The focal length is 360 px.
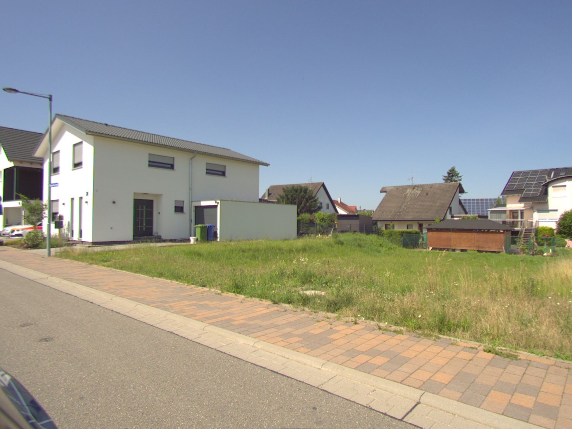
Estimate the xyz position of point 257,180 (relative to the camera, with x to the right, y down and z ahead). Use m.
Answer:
(-2.15, -2.56, 27.57)

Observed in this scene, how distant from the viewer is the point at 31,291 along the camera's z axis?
7798mm

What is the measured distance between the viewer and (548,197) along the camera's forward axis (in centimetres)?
4252

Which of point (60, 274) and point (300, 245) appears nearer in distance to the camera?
point (60, 274)

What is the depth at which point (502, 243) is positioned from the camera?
28.9 meters

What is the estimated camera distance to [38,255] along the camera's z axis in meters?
16.0

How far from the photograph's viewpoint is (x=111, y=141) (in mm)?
19704

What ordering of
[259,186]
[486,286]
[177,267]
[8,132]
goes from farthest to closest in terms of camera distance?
[8,132] > [259,186] > [486,286] > [177,267]

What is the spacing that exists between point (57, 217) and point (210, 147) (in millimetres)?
11830

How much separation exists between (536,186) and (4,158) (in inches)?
2345

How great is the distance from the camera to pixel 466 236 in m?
30.6

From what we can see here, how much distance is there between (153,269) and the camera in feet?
33.7

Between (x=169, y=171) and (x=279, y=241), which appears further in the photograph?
(x=279, y=241)

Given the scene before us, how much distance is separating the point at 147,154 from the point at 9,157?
57.3ft

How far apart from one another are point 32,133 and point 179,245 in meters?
26.4

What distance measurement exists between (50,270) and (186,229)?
12098 millimetres

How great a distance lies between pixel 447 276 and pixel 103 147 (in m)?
19.2

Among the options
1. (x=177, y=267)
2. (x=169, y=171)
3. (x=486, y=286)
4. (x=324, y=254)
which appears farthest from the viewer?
(x=324, y=254)

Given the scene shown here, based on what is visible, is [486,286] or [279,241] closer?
[486,286]

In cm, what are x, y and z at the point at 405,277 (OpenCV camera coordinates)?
(571, 290, 1680)

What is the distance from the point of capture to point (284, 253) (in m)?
21.5

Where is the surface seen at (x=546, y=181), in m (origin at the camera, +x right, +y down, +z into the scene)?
(34.57, -4.24, 46.12)

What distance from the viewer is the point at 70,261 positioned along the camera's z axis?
1341 centimetres
